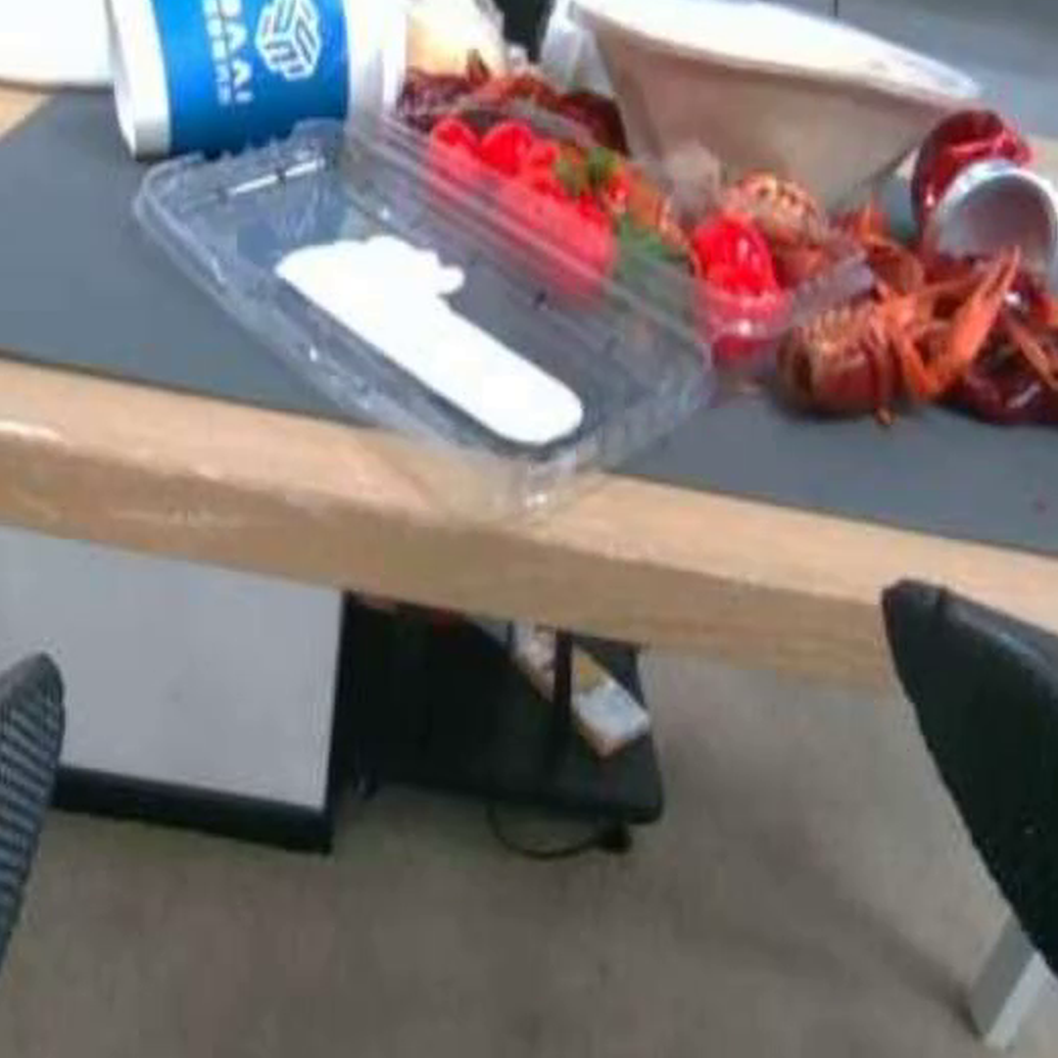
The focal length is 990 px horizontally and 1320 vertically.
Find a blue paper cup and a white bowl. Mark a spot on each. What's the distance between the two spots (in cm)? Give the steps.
Blue paper cup: at (252, 31), depth ≈ 40.1 cm
White bowl: at (775, 88), depth ≈ 41.3 cm
Gap in the image plane ≈ 21.9 cm
Depth gap = 41.3 - 40.1 = 1.2 cm
Straight-line distance = √(gap in the image plane² + depth gap²) = √(21.9² + 1.2²) = 21.9 cm
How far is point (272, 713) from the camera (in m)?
1.10
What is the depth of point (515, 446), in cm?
27.9
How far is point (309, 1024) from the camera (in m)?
1.01
